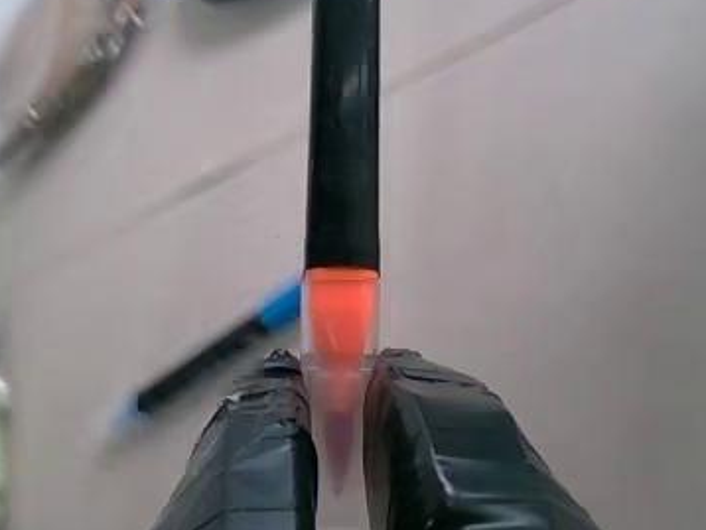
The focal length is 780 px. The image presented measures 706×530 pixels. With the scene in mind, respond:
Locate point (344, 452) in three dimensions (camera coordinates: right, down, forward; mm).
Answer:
(-1, 23, 95)

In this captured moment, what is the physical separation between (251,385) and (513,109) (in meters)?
0.186

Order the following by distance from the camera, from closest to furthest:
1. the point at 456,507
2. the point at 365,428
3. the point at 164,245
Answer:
the point at 456,507 → the point at 365,428 → the point at 164,245

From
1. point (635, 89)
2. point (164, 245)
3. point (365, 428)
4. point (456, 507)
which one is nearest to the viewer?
point (456, 507)

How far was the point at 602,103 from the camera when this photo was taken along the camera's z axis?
23.0cm

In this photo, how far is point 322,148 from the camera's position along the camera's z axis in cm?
10.4

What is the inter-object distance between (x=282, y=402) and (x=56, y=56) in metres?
0.549

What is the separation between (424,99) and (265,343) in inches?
4.07

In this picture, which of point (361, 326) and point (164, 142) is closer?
point (361, 326)

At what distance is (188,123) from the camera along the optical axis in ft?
1.335

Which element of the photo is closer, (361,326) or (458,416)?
(458,416)

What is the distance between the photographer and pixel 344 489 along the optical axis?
93mm

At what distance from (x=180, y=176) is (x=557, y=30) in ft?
0.666

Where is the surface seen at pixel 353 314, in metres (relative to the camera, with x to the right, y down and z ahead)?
(0.000, 0.006, 0.100)

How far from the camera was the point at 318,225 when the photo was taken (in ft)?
0.337

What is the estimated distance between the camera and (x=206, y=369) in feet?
0.977

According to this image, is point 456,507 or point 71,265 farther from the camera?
point 71,265

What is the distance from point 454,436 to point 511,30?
22.2 centimetres

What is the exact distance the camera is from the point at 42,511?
13.13 inches

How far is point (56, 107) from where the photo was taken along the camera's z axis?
1.868 ft

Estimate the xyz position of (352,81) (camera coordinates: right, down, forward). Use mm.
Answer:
(0, -24, 105)

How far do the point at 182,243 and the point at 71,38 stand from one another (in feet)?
0.882

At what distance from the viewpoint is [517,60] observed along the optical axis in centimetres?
26.0
